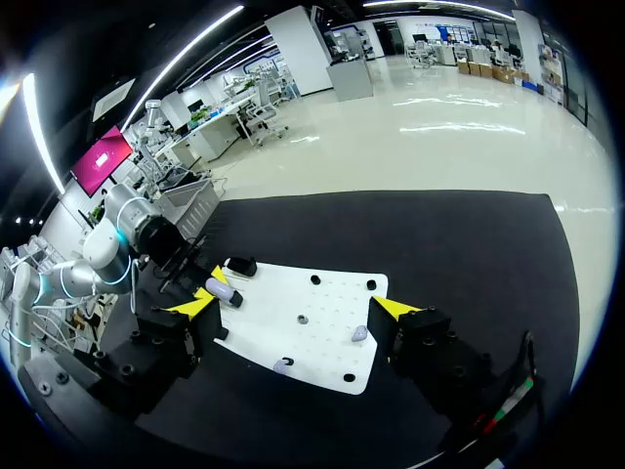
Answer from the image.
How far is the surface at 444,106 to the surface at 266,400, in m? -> ~3.344 m
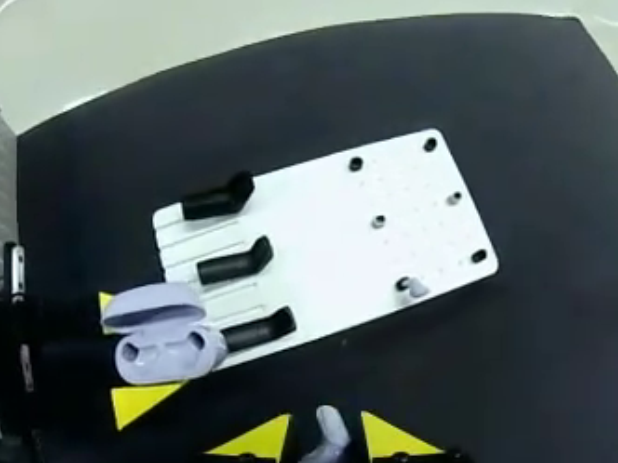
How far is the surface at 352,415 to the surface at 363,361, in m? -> ~0.048 m
